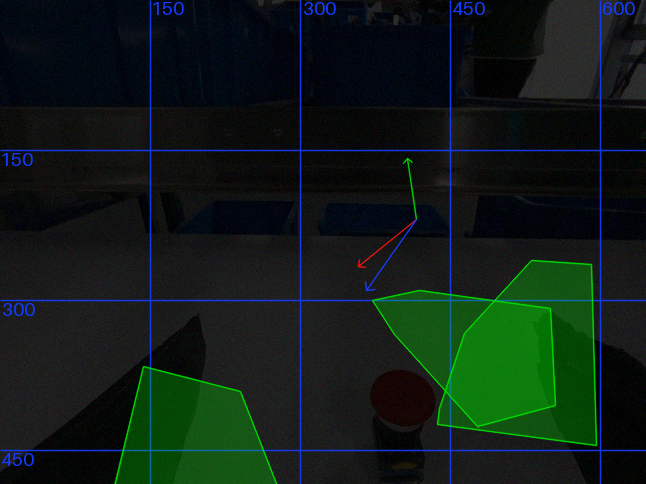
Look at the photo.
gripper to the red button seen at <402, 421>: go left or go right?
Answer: Right
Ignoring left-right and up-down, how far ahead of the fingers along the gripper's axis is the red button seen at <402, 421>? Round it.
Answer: Around 0.07 m
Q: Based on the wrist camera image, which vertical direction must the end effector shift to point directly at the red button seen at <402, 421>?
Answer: Down
